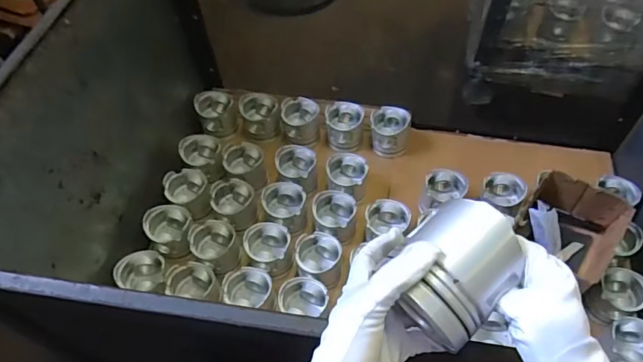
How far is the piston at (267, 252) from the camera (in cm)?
96.3
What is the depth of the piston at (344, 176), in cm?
107.0
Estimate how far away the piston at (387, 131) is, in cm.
113.8
